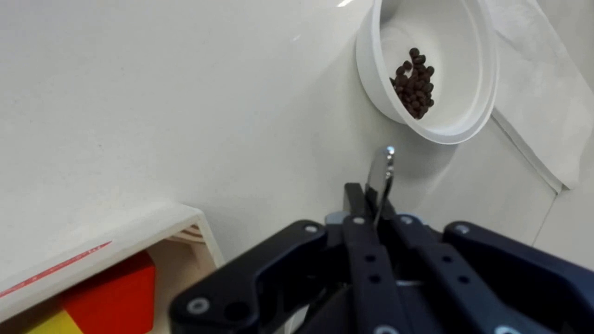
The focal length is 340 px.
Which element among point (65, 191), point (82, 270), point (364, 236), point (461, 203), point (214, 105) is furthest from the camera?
point (461, 203)

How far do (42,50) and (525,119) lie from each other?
19.01 inches

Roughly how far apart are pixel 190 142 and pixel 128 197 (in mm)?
50

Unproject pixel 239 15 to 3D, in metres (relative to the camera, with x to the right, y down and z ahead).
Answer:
(-0.042, -0.107, 0.239)

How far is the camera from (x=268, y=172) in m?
0.249

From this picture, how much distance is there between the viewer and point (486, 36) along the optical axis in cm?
30.8

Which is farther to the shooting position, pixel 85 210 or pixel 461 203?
pixel 461 203

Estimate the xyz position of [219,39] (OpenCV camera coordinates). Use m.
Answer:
(-0.055, -0.087, 0.231)

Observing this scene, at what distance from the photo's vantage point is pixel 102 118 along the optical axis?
0.640 feet

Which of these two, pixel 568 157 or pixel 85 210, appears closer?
pixel 85 210

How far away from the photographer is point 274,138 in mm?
252

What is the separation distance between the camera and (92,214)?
0.192 m

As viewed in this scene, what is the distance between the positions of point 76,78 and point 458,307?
0.692ft

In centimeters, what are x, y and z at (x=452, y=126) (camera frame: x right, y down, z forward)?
(13.1, -3.6, 29.2)

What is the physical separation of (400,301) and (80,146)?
187 millimetres

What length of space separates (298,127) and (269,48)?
6.2 cm

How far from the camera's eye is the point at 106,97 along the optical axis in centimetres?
19.6

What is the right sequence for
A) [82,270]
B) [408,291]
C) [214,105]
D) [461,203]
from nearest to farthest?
[408,291], [82,270], [214,105], [461,203]

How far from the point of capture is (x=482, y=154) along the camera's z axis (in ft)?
1.271

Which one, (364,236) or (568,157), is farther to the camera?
(568,157)

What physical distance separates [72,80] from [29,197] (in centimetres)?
6.7

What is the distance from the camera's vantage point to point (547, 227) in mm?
456

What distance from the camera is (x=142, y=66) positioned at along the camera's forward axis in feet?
0.676
